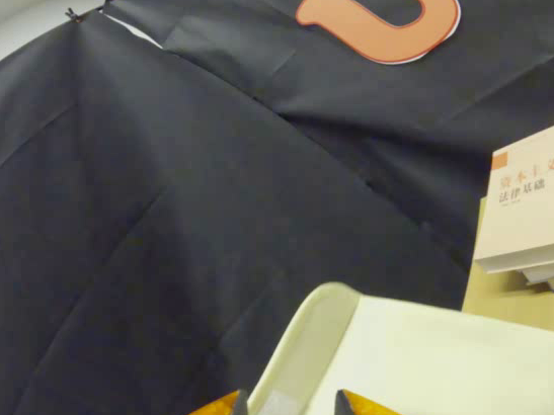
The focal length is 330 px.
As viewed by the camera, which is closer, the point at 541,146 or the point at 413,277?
the point at 541,146

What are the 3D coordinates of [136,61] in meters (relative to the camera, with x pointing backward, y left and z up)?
(-0.808, 0.418, 0.511)

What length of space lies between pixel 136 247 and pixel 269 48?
652 millimetres

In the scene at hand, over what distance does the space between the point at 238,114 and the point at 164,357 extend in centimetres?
70.1

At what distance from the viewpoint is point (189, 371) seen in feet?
1.965

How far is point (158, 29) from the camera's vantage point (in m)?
0.837

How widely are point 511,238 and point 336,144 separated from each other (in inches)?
22.85

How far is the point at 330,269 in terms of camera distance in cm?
77.4

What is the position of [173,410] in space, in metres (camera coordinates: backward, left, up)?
(-0.554, 0.239, -0.496)

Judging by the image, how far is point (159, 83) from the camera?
803mm

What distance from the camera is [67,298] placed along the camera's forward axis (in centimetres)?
57.0

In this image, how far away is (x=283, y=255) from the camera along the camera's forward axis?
751 mm

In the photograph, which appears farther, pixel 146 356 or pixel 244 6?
pixel 244 6

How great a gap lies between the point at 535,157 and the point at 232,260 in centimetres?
65.0

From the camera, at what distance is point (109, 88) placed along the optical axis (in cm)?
76.5

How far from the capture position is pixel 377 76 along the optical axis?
0.681 meters

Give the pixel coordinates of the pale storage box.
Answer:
(471, 362)

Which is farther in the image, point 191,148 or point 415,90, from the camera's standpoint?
point 191,148
